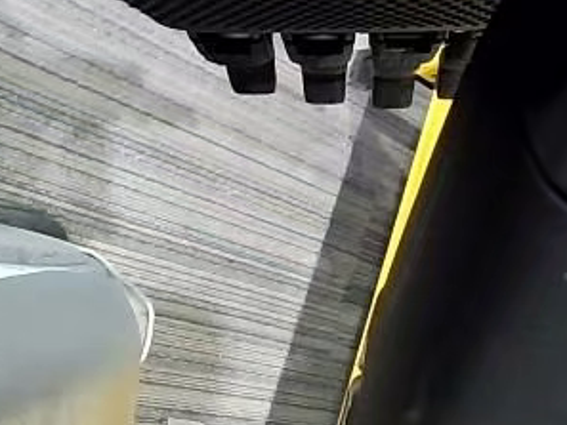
What's the distance to the point at (346, 227) from the camera position? Answer in a sentence.
Answer: Along the camera's viewing axis, the point at (346, 227) is 75.2 cm out.
What's the distance to the point at (293, 241) from the camera position? Answer in a sentence.
Answer: The distance from the camera to the point at (293, 241) comes out to 71.6 cm.
Does the camera see the point at (375, 340) from a shorter distance than the point at (266, 126)? True or false?
Answer: true
Give the depth of the point at (531, 317) relative to the camera. Answer in a sentence.
Answer: The point at (531, 317) sits 8.4 cm from the camera.
